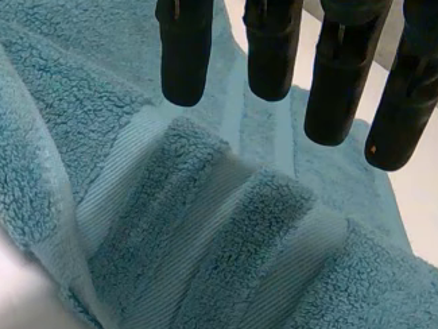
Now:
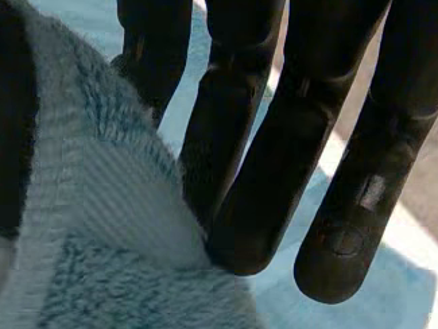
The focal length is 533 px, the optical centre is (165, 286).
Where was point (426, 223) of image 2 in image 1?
out of view
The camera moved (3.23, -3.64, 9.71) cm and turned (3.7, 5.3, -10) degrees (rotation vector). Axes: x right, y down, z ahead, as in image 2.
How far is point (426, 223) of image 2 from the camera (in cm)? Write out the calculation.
Same point in image 1: out of view, so can't triangulate
Depth by eye: about 58.2 cm
